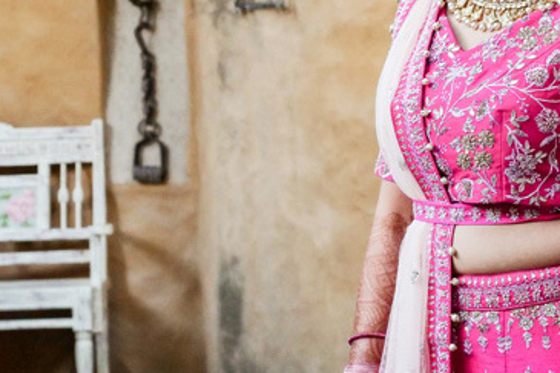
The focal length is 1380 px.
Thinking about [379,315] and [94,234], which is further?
[94,234]

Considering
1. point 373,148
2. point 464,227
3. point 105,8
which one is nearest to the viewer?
point 464,227

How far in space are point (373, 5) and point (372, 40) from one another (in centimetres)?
12

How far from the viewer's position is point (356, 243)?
4.64 meters

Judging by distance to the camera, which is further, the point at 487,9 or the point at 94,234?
the point at 94,234

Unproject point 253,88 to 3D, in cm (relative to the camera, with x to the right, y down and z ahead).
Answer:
(-9, -34, 483)

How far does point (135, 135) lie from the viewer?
546 centimetres

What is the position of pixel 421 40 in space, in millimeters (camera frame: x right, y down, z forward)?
(194, -200, 1883)

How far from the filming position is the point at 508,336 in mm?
1751

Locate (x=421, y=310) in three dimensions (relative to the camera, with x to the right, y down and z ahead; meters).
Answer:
(0.18, 0.16, 1.81)

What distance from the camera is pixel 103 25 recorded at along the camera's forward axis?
541 cm

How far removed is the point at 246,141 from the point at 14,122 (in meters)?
1.03

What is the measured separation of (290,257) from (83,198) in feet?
3.26

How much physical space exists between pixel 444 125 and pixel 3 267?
385 centimetres

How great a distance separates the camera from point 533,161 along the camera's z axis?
1.74 m

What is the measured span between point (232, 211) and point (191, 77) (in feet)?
2.23

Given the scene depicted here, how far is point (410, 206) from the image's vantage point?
197cm

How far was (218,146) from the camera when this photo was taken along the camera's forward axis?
5.01m

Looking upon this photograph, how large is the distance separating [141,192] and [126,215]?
11 cm

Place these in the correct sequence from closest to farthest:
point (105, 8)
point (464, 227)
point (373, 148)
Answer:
point (464, 227) → point (373, 148) → point (105, 8)

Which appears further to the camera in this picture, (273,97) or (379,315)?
(273,97)

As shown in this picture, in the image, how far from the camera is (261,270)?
488cm

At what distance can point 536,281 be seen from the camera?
1742 millimetres
